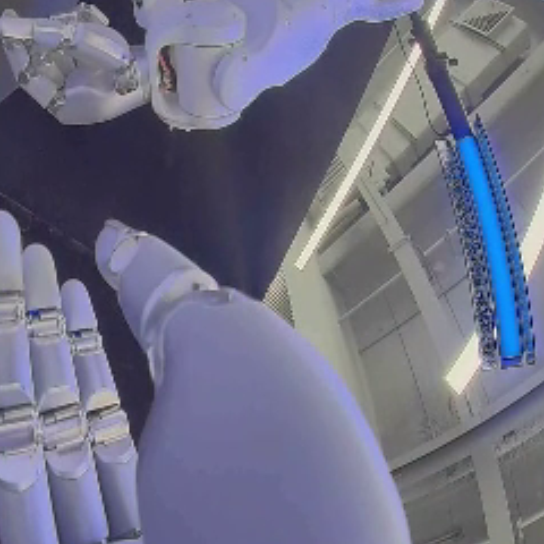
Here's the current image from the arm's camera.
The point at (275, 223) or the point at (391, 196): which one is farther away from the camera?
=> point at (391, 196)
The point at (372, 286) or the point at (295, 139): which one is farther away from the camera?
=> point at (372, 286)
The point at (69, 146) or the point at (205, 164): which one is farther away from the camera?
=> point at (205, 164)
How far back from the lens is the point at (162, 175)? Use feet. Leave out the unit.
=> 3.6
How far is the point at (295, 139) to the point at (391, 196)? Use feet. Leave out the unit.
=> 7.7
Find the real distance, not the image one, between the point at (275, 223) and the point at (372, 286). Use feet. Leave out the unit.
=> 6.0
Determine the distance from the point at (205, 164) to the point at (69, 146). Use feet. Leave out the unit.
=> 1.7
